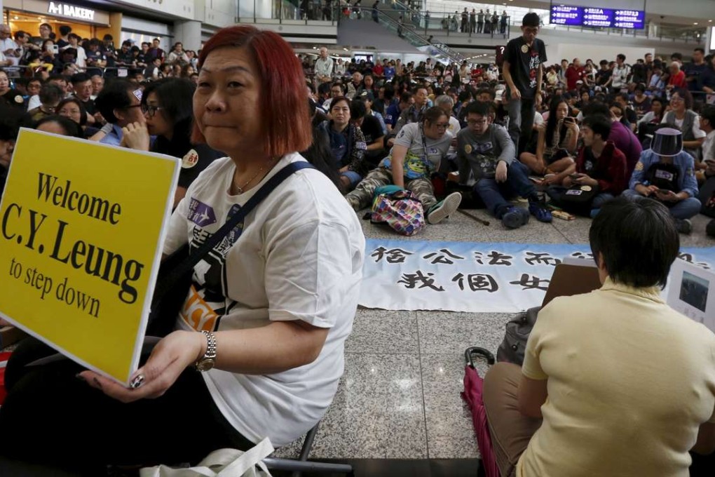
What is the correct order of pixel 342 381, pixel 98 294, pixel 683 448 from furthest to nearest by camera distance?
1. pixel 342 381
2. pixel 683 448
3. pixel 98 294

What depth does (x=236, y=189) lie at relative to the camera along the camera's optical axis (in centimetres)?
141

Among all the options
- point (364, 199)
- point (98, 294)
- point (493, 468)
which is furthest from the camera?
point (364, 199)

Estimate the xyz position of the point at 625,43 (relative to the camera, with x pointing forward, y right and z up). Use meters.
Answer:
(24.92, 11.29, 8.22)

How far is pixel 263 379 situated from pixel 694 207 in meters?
4.56

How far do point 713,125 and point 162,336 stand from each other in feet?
20.8

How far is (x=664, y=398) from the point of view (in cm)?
117

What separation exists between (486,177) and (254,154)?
418 cm

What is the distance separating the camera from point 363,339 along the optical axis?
2.84 m

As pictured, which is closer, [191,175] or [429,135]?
[191,175]

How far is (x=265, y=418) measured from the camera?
4.35 feet

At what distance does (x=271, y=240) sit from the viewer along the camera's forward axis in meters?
1.20

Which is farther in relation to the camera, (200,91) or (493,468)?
(493,468)

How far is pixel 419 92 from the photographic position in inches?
308

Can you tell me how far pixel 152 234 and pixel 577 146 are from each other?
6.82 metres

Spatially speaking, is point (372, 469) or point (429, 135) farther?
point (429, 135)

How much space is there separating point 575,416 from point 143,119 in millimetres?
2512

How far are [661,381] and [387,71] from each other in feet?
55.5

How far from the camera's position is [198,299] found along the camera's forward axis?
142cm

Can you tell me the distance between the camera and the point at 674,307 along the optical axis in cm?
177

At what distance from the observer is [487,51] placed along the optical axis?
82.1ft

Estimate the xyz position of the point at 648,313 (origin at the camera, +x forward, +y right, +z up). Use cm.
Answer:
(122, 60, -15)

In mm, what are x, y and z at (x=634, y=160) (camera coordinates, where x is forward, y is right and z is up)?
(5707, 2666, 753)
